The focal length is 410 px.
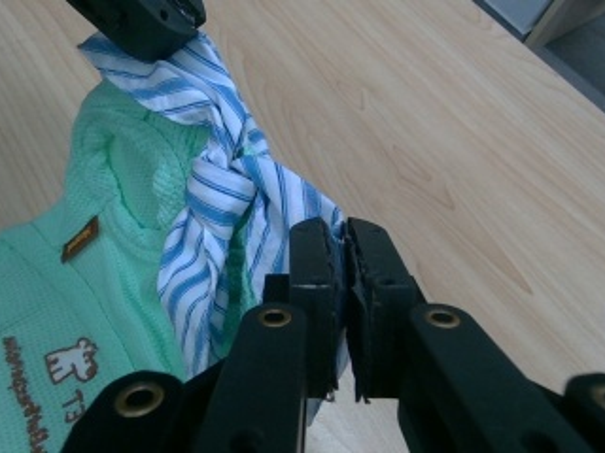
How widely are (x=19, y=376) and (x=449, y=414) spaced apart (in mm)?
214

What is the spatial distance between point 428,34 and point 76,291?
1.102 ft

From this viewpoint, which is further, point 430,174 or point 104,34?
point 430,174

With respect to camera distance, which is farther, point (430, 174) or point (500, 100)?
point (500, 100)

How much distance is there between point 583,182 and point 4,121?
1.318ft

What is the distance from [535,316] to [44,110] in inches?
13.30

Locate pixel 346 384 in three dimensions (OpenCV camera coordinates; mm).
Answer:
(23, 83, 215)

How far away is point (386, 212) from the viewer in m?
0.268

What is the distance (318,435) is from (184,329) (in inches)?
5.47

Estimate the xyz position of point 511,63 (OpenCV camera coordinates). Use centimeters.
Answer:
(18.1, -14.2, 35.5)

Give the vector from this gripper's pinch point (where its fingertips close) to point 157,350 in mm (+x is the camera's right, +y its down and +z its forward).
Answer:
(-79, 54, 87)

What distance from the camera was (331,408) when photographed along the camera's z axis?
20.9 centimetres

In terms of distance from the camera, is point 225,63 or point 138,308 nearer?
point 138,308

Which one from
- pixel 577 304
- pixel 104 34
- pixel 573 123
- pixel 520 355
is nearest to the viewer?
pixel 104 34

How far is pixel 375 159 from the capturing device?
286 millimetres

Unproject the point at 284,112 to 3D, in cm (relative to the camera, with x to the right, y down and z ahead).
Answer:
(-1.3, -8.2, 29.4)

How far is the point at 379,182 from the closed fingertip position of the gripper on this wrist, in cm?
17.5

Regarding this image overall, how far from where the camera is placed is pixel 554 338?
244 millimetres

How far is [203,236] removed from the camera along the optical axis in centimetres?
10.1

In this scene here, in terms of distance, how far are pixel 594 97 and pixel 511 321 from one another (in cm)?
126.3

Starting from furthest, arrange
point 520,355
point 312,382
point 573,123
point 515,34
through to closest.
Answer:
point 515,34 > point 573,123 > point 520,355 > point 312,382

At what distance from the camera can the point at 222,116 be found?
0.352 feet

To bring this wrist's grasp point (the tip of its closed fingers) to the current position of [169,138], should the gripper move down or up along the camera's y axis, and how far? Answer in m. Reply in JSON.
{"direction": "up", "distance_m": 0.035}

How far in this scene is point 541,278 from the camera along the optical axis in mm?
262

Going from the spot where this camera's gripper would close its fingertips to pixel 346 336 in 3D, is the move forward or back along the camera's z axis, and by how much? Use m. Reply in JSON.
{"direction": "back", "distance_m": 0.027}

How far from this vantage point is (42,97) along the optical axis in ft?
0.889

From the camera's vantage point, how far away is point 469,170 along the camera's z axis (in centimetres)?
29.4
